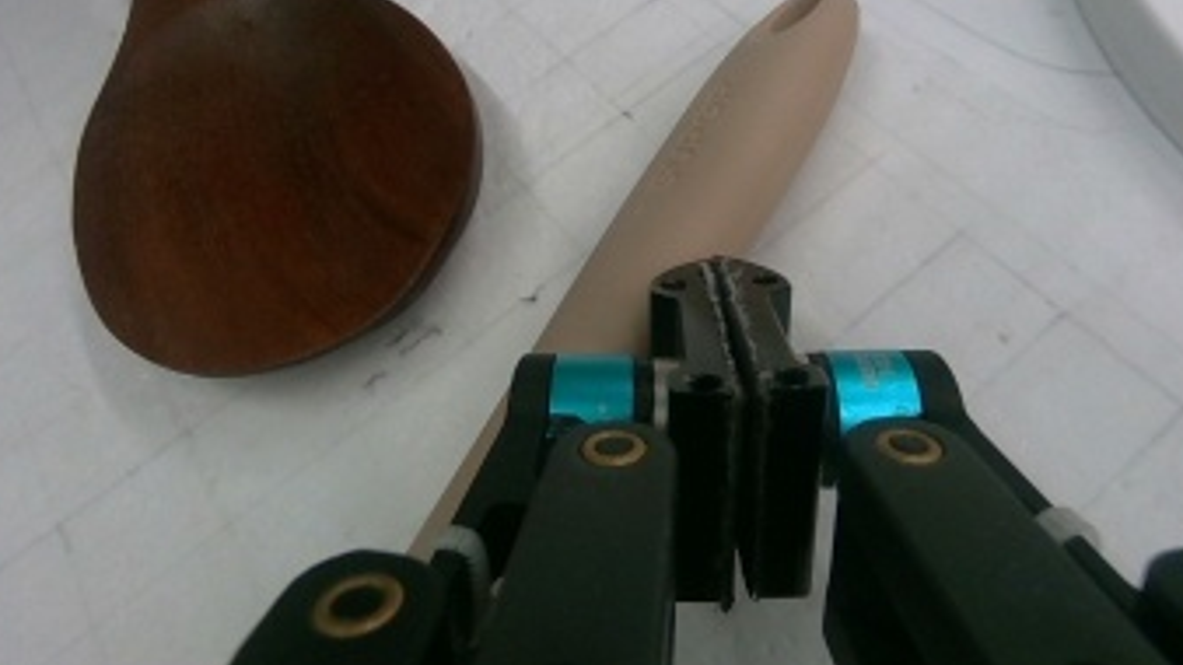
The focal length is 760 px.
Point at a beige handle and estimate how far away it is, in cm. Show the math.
Pixel: (701, 201)
Edge pixels: (662, 152), (764, 219)
Apparent span = sqrt((764 - 662)**2 + (219 - 152)**2) = 122 px
Physical span ~ 1.7 cm
Depth = focal length * physical span / apparent span = 760 * 1.7 / 122 = 10.6 cm
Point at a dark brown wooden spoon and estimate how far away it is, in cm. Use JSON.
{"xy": [274, 194], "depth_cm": 13.9}
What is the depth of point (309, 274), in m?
0.127
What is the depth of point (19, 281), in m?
0.149
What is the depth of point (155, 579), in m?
0.117
